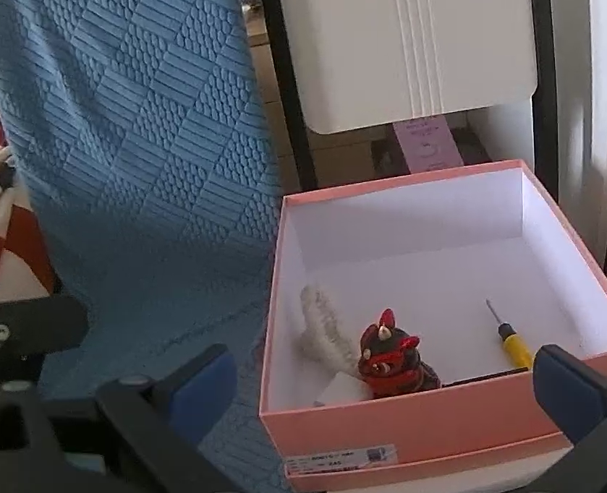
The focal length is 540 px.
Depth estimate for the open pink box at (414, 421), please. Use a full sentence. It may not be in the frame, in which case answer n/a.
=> The open pink box at (414, 421) lies at roughly 0.378 metres from the camera.
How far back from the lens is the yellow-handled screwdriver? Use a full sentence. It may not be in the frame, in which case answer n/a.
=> The depth of the yellow-handled screwdriver is 0.523 metres.
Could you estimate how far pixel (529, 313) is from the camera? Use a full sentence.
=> Looking through the camera, pixel (529, 313) is about 0.569 metres away.
